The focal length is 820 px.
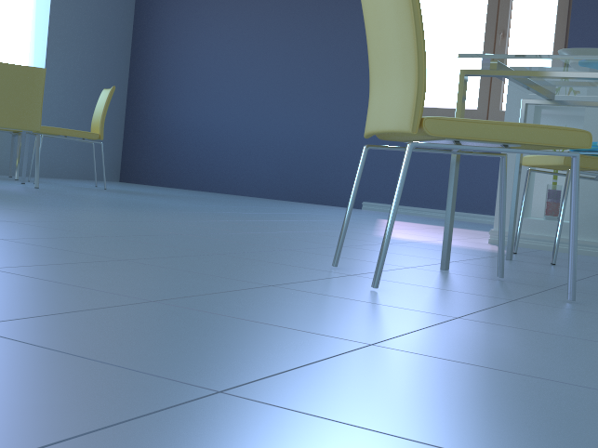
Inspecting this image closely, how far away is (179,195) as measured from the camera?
5781mm

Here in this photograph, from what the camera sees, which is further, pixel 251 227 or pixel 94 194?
pixel 94 194

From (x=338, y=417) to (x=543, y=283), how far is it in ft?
4.95

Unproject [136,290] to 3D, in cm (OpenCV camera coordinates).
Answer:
(-28, 11, 143)

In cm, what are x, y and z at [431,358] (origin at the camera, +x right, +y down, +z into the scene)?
(17, 18, 108)

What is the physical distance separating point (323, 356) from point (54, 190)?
4.11 meters

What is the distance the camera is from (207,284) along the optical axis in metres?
1.57

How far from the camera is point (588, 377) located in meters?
1.05

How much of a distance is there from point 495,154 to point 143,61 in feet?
19.3

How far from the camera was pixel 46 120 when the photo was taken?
6851 mm

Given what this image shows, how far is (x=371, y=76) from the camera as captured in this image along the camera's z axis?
6.47ft

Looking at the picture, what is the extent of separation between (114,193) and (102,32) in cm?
268

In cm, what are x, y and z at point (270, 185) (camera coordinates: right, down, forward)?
(-24, -32, 683)

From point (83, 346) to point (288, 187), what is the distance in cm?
578

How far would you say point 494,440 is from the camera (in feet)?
2.46

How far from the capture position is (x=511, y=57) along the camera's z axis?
6.96 feet

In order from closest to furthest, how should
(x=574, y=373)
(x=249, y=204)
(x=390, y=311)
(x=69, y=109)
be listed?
(x=574, y=373)
(x=390, y=311)
(x=249, y=204)
(x=69, y=109)

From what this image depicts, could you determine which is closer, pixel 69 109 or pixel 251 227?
pixel 251 227

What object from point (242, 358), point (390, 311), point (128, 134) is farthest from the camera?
point (128, 134)

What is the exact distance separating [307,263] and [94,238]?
0.60 meters

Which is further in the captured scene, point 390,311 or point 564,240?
point 564,240

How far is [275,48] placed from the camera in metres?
6.80

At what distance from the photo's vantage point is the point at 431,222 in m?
5.23
